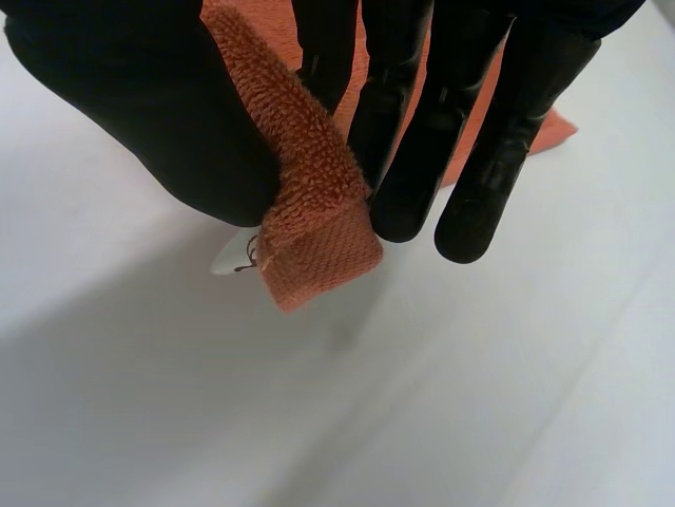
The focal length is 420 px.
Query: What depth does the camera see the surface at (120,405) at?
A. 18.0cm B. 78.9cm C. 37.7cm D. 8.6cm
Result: A. 18.0cm
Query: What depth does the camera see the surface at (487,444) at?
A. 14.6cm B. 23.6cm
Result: B. 23.6cm
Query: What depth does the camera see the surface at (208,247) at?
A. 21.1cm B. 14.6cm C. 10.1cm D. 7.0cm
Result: A. 21.1cm
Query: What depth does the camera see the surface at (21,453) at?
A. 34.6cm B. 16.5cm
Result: B. 16.5cm
